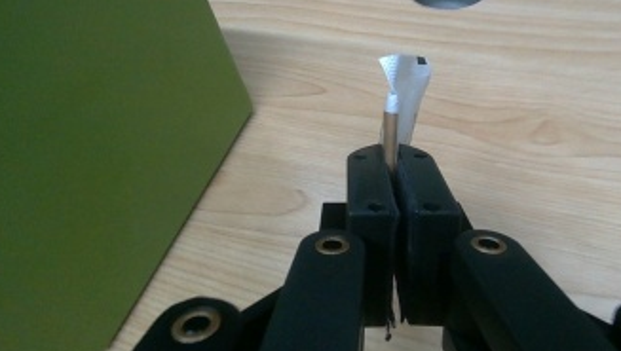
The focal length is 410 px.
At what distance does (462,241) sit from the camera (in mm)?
72

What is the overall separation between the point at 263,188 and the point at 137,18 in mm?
82

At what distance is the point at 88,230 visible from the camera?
0.14 metres

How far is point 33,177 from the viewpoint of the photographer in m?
0.12

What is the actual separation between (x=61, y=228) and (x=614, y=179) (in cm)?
19.3

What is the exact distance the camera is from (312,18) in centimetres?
25.0

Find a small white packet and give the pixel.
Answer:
(403,93)

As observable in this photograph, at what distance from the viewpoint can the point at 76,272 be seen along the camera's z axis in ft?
0.44

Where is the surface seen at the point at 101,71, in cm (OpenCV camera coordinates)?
(-6.1, -3.1, 12.6)

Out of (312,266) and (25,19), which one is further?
(25,19)

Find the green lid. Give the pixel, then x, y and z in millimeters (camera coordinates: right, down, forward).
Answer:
(57, 143), at (-70, -9, 119)

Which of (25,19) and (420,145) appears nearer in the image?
(25,19)

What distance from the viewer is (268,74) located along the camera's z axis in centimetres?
22.6

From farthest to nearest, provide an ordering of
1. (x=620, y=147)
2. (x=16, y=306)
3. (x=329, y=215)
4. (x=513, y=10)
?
(x=513, y=10) > (x=620, y=147) > (x=16, y=306) > (x=329, y=215)

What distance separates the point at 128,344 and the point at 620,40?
257 millimetres

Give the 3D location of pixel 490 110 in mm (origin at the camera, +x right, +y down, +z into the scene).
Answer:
(83, -30, 182)

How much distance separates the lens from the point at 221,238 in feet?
0.56

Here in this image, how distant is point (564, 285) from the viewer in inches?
5.26

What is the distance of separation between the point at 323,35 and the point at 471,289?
0.661 feet
